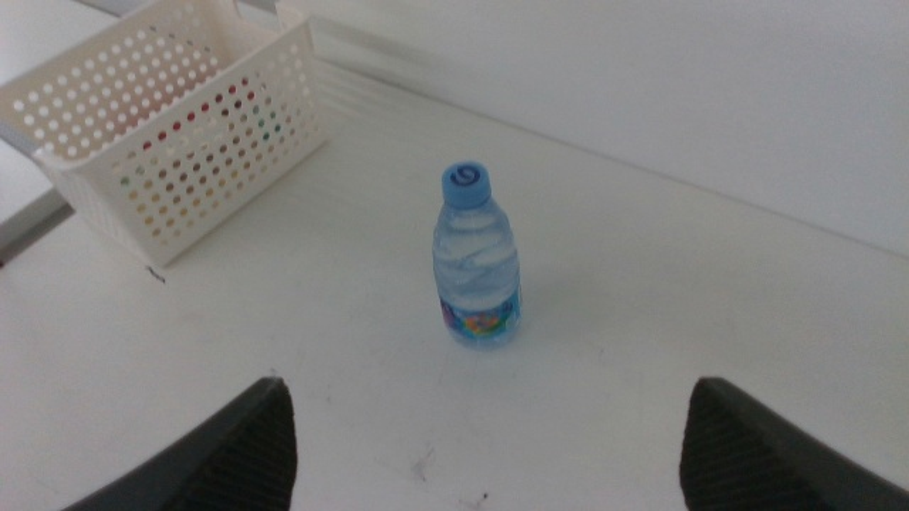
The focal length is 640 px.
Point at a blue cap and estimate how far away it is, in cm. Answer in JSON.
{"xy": [465, 178], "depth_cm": 41.3}
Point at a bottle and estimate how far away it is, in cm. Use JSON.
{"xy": [475, 250], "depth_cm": 43.5}
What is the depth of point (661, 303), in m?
0.551
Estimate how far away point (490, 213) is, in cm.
42.4
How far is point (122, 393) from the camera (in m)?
0.533
